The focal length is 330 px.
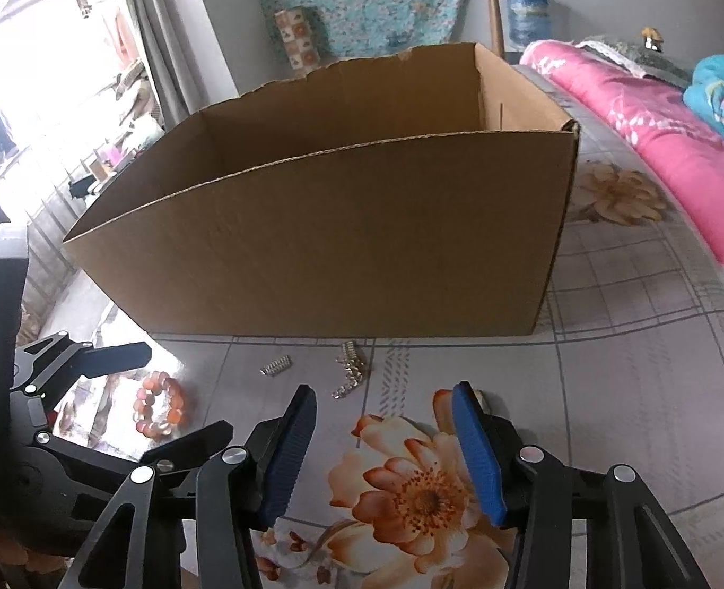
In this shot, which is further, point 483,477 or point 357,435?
point 357,435

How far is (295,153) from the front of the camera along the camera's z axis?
12.78 inches

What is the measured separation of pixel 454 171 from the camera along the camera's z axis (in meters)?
0.091

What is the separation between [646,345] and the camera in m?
0.121

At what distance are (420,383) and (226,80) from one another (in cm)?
191.2

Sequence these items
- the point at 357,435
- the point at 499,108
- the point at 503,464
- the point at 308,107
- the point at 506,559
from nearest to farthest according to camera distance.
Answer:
1. the point at 503,464
2. the point at 506,559
3. the point at 357,435
4. the point at 499,108
5. the point at 308,107

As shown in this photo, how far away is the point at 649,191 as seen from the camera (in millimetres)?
175

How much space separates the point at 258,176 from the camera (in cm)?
10.1

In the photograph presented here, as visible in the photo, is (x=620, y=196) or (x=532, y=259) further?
(x=620, y=196)

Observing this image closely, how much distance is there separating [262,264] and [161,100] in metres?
1.954

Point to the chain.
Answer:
[351, 374]

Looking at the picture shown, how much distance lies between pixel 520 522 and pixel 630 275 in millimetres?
170

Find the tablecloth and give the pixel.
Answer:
(616, 335)

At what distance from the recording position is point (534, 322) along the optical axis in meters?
0.146

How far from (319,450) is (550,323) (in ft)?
0.458

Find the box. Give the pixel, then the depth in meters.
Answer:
(324, 250), 0.128 meters

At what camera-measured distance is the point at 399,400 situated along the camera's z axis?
154 millimetres

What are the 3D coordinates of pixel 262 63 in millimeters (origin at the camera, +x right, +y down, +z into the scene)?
(-638, -1420, 1573)

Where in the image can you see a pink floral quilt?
[695,186]

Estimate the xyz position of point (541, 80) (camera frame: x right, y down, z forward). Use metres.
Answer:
(0.299, -0.378, 0.409)

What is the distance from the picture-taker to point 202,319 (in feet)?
0.651
